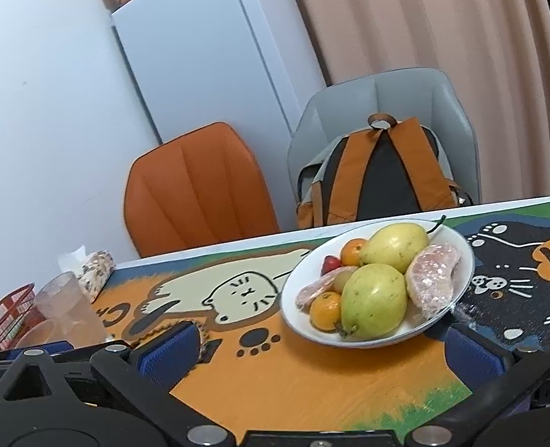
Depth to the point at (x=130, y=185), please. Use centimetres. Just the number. 120
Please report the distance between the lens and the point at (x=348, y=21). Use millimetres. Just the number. 1350
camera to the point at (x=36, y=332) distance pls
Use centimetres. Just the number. 44
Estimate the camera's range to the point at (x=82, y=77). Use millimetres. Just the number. 1072
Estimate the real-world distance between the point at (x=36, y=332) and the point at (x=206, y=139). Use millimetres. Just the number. 867
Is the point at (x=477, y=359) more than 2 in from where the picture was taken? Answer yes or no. yes
